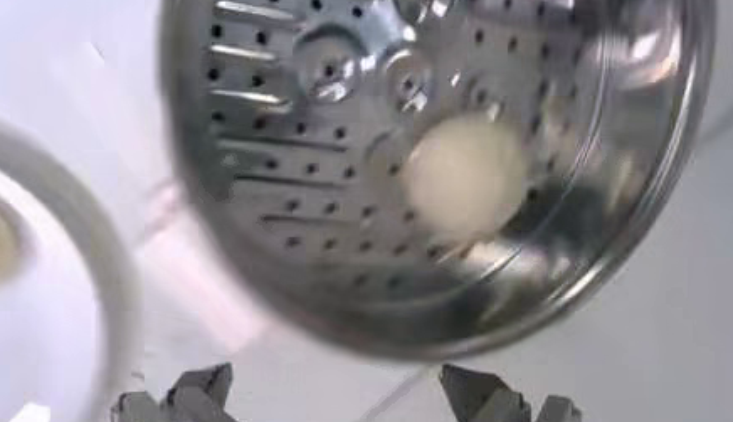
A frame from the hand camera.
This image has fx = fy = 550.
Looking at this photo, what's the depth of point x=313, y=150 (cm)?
33.6 cm
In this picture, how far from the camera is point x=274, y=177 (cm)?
33.1 cm
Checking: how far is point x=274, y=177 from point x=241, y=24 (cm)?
8.8 cm
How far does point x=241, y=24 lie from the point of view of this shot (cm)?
30.8 cm
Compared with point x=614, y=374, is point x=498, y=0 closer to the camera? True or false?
True
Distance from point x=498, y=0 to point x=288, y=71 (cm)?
13.8 cm
